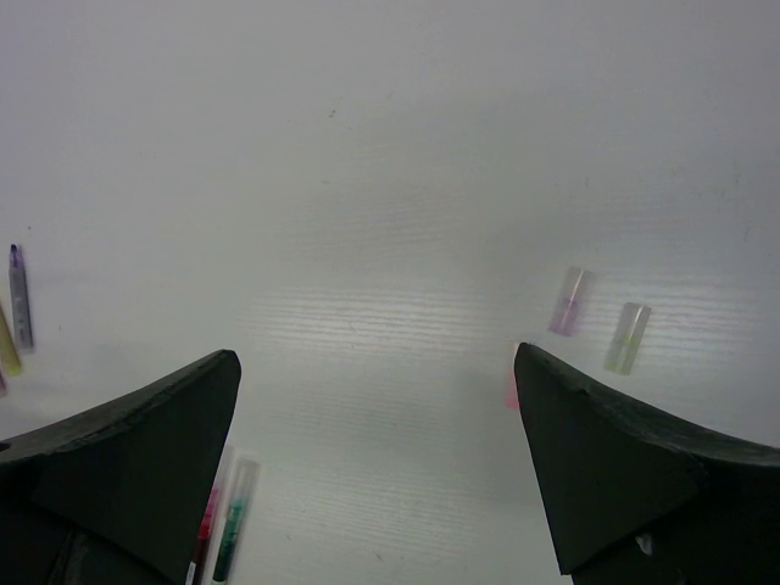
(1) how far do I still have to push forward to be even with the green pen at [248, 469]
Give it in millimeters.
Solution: 42 millimeters
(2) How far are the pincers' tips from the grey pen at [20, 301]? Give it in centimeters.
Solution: 43.4 centimeters
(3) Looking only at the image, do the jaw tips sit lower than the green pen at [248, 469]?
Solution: no
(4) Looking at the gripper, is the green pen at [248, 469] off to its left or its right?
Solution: left
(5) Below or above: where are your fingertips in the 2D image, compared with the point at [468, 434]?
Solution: above
